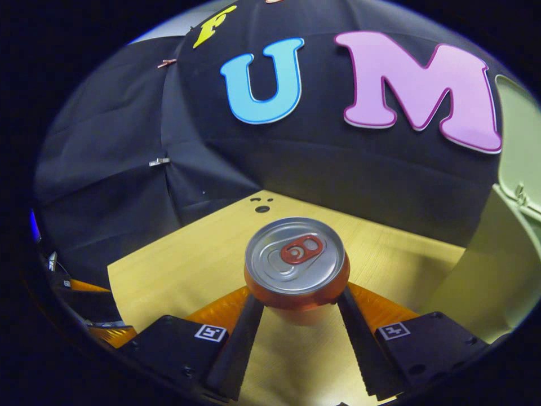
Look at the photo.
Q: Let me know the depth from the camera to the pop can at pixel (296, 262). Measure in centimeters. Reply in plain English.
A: The camera is 9.2 centimetres from the pop can at pixel (296, 262).
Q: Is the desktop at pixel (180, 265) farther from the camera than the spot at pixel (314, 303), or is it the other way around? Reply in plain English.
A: Probably the desktop at pixel (180, 265).
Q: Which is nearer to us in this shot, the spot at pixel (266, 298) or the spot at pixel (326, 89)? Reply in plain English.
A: The nearer one is the spot at pixel (266, 298).
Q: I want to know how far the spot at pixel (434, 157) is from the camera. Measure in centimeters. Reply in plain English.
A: It's 25.8 centimetres away.
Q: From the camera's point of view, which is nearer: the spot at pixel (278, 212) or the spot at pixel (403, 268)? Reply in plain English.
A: The spot at pixel (403, 268) is the nearer one.
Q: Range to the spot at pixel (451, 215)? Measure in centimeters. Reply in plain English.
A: 28.7 centimetres from the camera.
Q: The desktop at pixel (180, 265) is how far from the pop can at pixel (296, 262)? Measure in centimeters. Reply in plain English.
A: My estimate is 54.6 centimetres.
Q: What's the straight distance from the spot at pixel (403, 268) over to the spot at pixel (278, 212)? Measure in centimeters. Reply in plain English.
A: That's roughly 47.3 centimetres.
